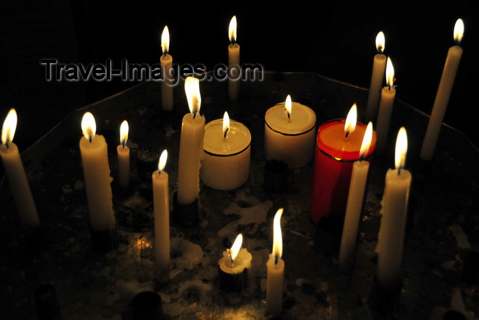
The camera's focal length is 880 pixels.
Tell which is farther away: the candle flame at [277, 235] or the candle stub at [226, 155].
the candle stub

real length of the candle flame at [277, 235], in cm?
roughly 3.9 centimetres

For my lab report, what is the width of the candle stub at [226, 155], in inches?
roughly 1.7 inches

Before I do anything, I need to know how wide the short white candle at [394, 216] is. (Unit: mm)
roughly 18 millimetres

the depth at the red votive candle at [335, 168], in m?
roughly 0.746 metres

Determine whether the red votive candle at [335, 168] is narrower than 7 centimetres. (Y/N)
Y

